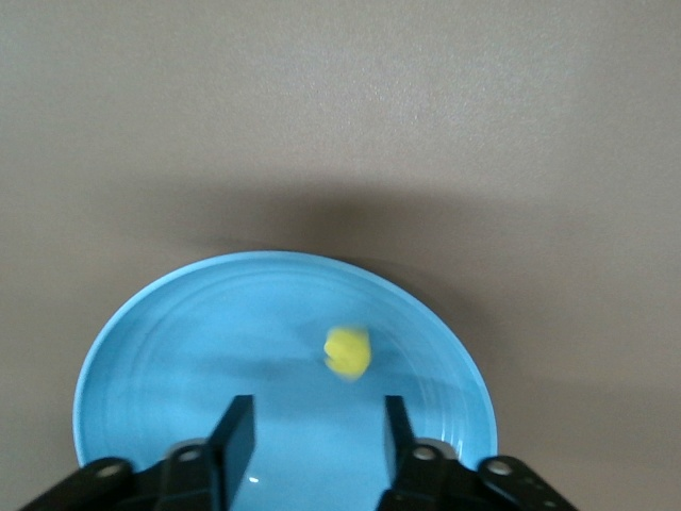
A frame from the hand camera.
Input: Check whether the distance from the camera to the point at (321,385) exceeds 10 cm.
Options: Yes | No
Output: Yes
Input: From the camera, how far is the point at (519,72)?
Options: 16.8 cm | 23.6 cm
Output: 16.8 cm
Input: The point at (651,425) from the point at (209,242), distance?
Options: 23.9 cm | 42.7 cm
Output: 23.9 cm
